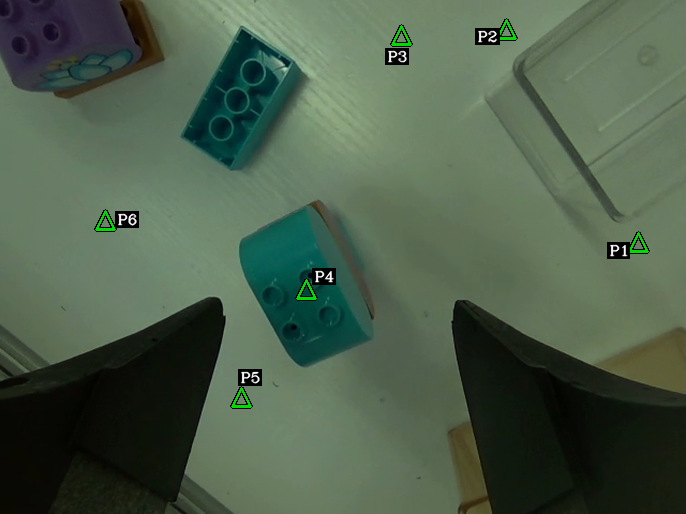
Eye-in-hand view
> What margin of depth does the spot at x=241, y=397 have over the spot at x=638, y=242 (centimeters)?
4
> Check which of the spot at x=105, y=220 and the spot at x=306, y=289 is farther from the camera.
spot at x=105, y=220
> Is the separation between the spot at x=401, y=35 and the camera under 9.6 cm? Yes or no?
No
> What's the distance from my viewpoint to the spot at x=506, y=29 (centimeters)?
21
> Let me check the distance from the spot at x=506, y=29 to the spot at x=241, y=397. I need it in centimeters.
26
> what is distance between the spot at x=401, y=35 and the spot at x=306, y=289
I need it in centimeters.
15
